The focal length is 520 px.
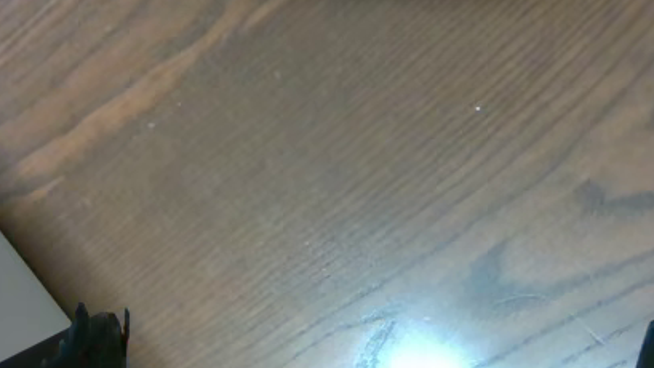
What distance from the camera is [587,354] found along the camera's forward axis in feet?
0.91

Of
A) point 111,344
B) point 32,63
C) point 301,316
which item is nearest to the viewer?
point 111,344

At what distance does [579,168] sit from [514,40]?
3.08 inches

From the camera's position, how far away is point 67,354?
8.4 cm

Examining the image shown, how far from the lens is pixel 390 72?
285 millimetres

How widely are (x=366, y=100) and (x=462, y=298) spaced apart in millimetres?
124

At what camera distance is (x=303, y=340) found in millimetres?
307

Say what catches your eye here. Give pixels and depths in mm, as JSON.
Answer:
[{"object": "bare brown wooden table", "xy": [514, 124], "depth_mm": 274}]

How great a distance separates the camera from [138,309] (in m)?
0.33

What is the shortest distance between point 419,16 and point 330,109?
0.07 m

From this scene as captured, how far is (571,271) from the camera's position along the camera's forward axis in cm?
27.4

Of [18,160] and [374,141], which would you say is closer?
[374,141]

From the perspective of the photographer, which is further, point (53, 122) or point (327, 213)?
point (53, 122)

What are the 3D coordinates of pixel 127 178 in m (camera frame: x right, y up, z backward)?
(-0.117, 0.004, -0.320)

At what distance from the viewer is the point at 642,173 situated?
0.26 meters

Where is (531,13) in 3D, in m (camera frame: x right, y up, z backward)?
(0.111, 0.092, -0.267)

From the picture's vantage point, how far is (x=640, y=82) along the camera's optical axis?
0.26 meters

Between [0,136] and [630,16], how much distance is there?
371 mm
